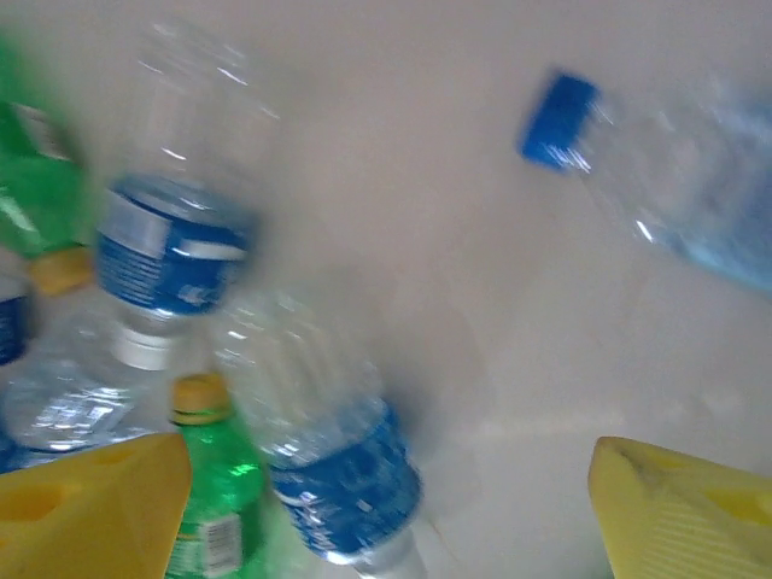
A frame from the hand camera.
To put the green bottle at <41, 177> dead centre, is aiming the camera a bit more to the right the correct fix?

no

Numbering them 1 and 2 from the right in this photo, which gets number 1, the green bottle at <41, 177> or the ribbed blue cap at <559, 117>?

the ribbed blue cap

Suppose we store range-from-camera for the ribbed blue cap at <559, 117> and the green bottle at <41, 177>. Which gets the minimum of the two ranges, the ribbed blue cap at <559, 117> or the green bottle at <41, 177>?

the ribbed blue cap

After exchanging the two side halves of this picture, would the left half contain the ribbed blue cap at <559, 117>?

yes

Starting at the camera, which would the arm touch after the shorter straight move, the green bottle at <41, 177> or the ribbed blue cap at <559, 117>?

the ribbed blue cap

